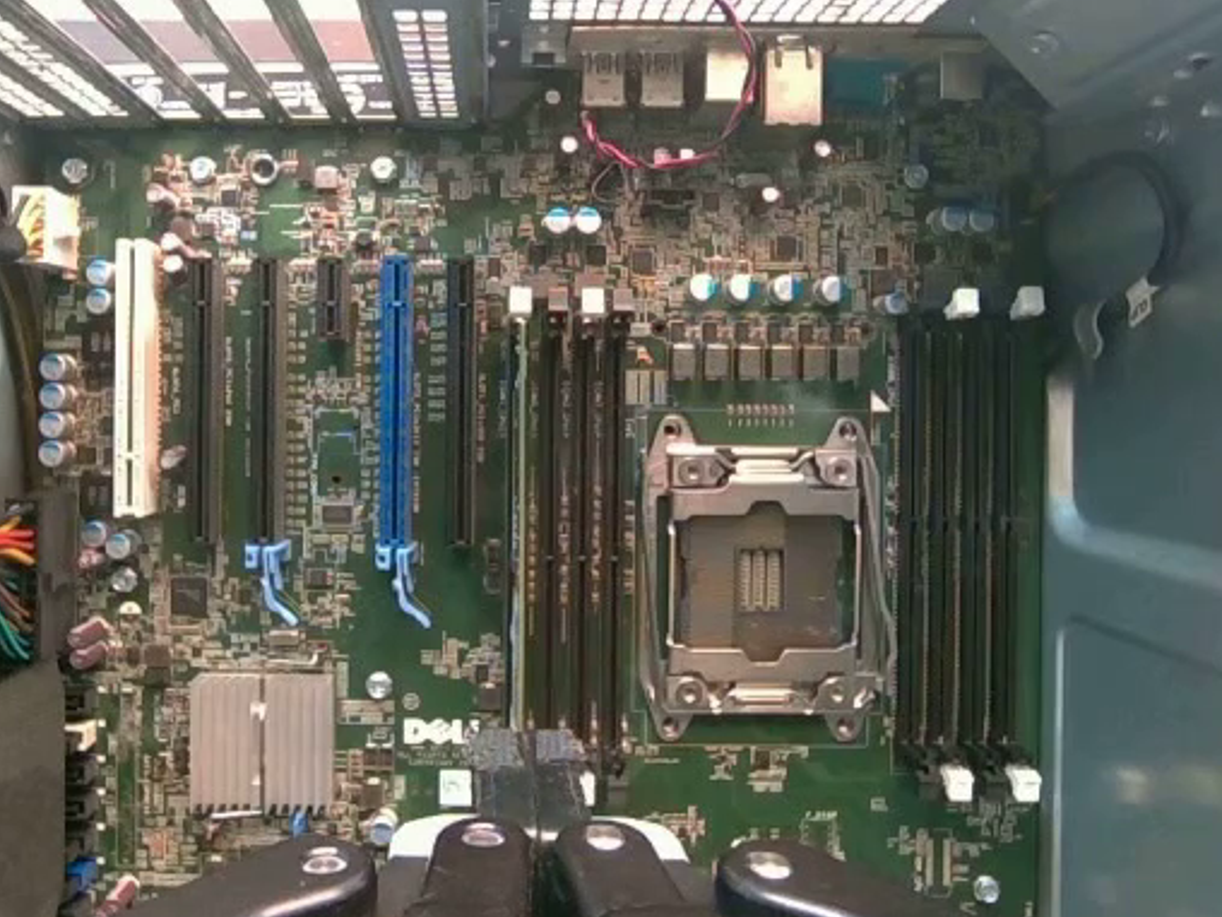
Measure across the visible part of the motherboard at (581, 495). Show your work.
Physical size ≈ 30.7 cm
Edge pixels: (81, 490), (1041, 501)
Size in pixels = √((1041 − 81)² + (501 − 490)²) = 960 px
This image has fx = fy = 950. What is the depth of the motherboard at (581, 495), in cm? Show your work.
Depth = focal length × physical size ÷ size in pixels = 950 × 30.7 ÷ 960 = 30.4 cm
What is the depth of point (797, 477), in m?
0.297
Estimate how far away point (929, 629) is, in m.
0.300
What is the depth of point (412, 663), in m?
0.304
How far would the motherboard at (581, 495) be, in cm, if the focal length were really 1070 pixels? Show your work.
Depth = focal length × physical size ÷ size in pixels = 1070 × 30.7 ÷ 960 = 34.2 cm
